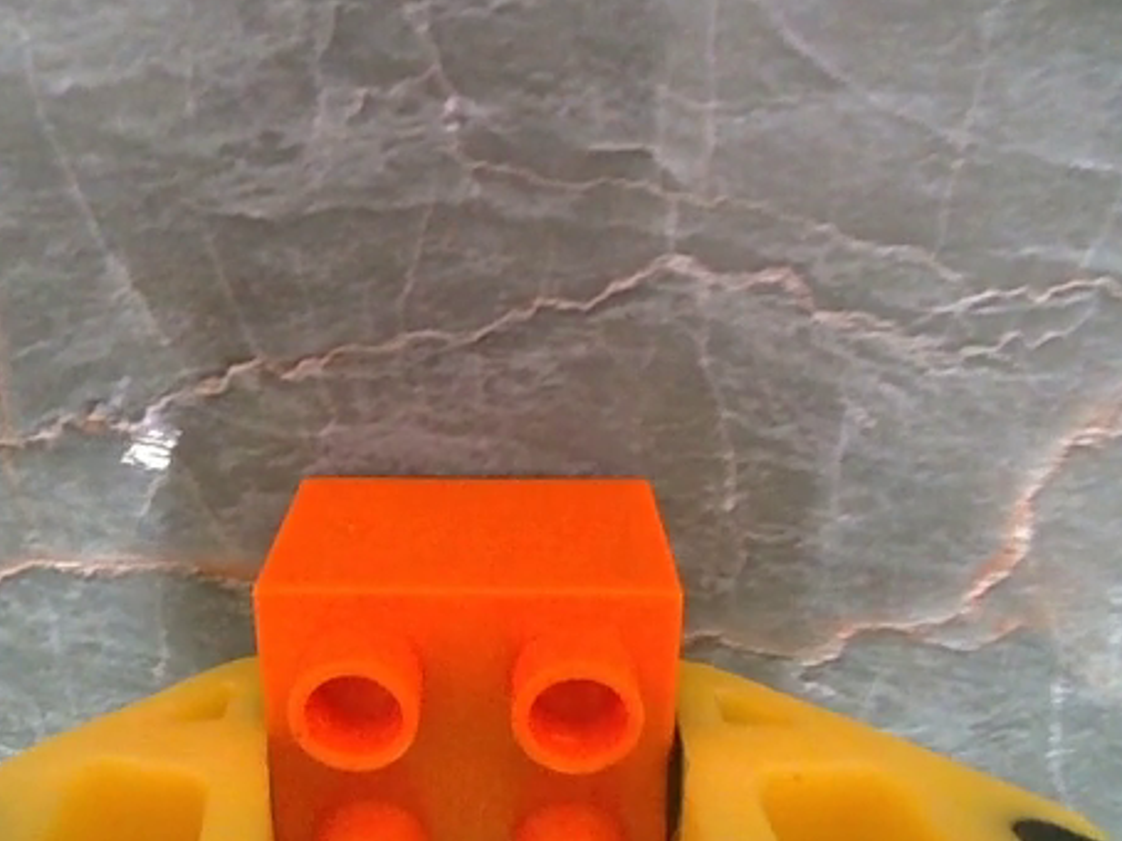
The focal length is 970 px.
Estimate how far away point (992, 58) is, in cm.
7.8
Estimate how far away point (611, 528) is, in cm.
7.9
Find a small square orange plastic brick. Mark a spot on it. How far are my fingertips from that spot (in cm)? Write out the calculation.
Where the fingertips would meet: pixel (490, 711), depth ≈ 9.3 cm
Small square orange plastic brick: pixel (468, 639), depth ≈ 7.1 cm
Ahead = object depth - fingertip depth = 7.1 - 9.3 = -2.2 cm
Right of the fingertips ≈ -0.2 cm
Down from the fingertips ≈ -1.4 cm
Distance = √(ahead² + right² + down²) = √((-2.2)² + (-0.2)² + (-1.4)²) = 2.6 cm
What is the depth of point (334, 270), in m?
0.08
